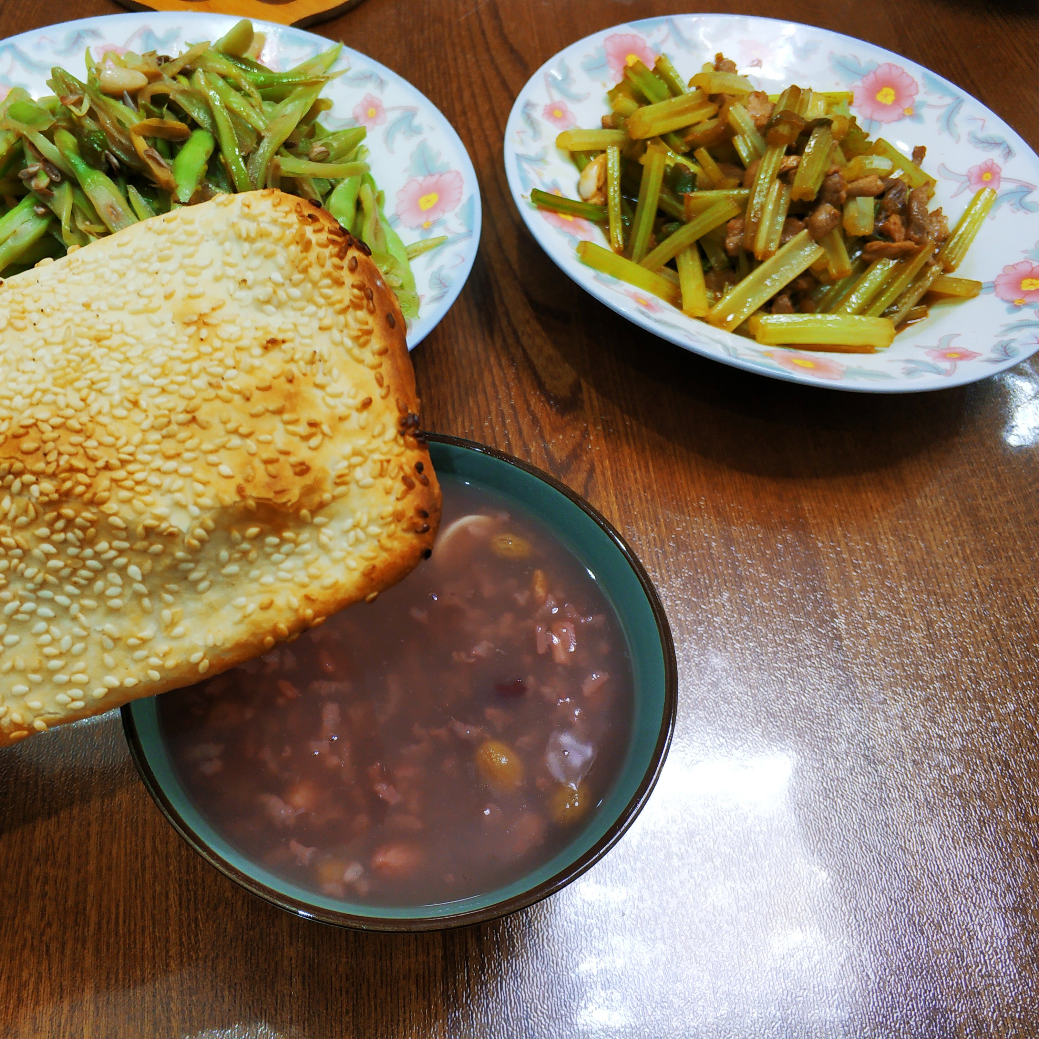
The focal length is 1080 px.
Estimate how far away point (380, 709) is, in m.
0.24
